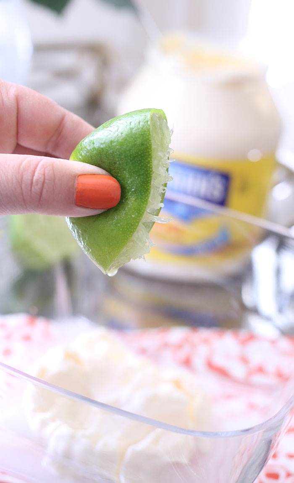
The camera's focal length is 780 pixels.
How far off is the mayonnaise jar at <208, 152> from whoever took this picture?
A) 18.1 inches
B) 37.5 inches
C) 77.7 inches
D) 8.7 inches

A

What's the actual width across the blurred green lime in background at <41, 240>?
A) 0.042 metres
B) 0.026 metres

A

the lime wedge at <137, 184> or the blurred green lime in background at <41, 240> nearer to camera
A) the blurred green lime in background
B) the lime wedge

B

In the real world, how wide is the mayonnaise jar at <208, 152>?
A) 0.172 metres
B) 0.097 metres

B

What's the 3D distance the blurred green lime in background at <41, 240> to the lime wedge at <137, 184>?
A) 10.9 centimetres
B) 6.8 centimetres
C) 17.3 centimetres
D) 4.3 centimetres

C

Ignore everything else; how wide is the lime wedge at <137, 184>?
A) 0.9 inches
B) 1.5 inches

B

